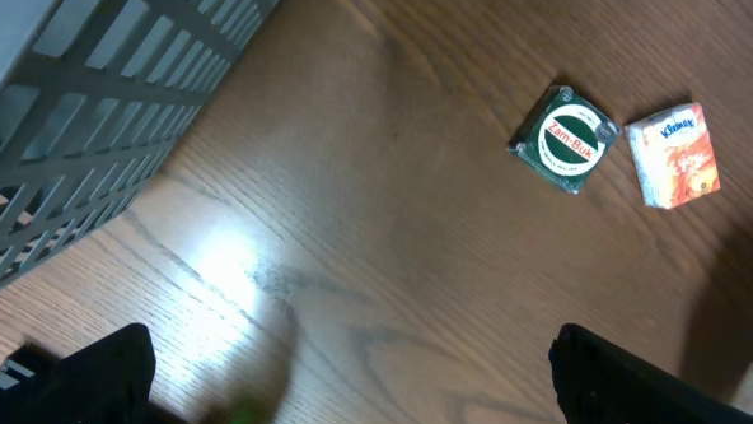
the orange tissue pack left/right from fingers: Right by 0.252 m.
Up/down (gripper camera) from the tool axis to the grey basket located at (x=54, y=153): Up.
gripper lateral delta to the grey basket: Left by 0.108 m.
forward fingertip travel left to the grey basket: 0.072 m.
